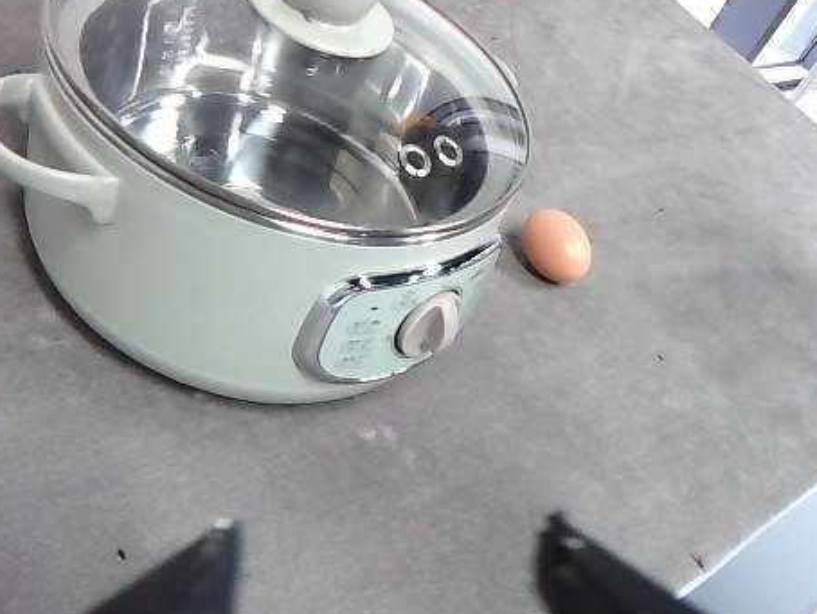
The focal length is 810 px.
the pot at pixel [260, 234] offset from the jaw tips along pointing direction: 213mm
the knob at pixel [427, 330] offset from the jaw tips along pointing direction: 263mm
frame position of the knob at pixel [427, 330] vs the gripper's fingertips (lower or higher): higher
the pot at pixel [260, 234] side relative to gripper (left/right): left
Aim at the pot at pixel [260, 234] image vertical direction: up
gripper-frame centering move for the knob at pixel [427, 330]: 18mm to the right; 43mm down
